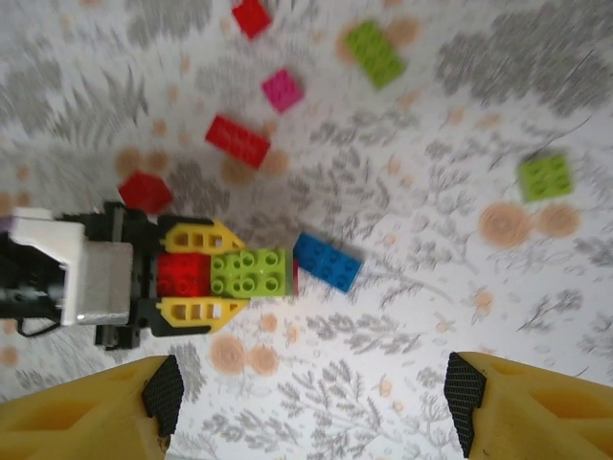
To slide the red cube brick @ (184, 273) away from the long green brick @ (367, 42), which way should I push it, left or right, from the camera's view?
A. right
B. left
B
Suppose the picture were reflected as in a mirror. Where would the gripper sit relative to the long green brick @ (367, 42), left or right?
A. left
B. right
B
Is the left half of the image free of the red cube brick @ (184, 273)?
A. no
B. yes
A
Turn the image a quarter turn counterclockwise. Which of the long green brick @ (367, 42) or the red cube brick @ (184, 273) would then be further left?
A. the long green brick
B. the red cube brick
A
